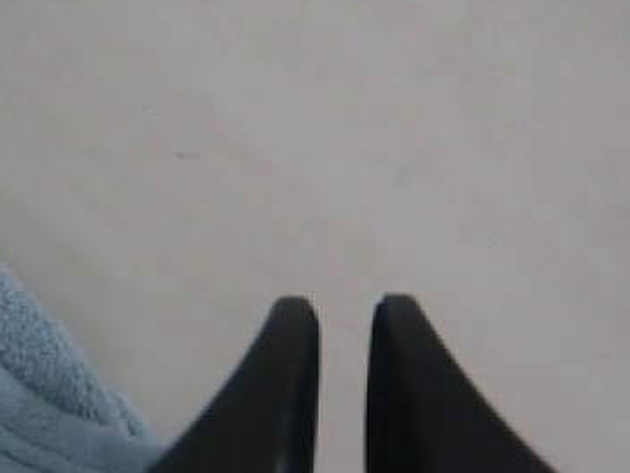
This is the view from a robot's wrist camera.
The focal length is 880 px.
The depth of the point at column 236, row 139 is 0.382 m.
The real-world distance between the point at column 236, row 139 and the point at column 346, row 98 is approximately 0.057 m.
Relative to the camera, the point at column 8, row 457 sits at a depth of 0.313 m.
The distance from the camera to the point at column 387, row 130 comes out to 0.408 m.
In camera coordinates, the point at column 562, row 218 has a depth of 0.433 m.
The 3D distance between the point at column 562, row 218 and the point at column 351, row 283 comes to 0.117 m.
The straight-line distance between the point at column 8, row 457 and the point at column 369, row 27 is 0.235 m.
